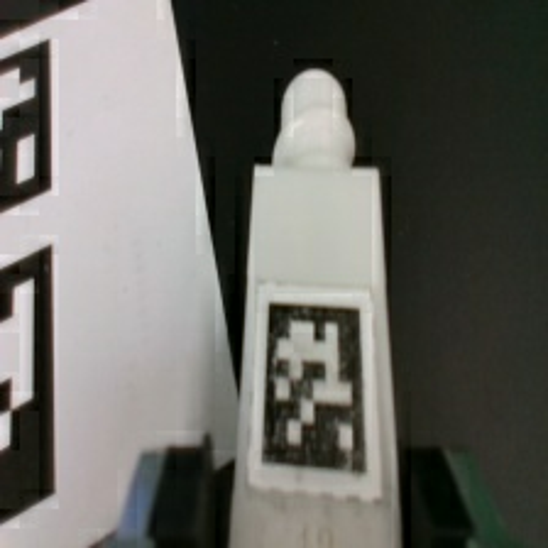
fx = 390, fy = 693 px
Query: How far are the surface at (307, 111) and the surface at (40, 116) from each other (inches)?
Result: 4.0 inches.
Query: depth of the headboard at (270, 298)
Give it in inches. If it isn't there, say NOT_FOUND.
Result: NOT_FOUND
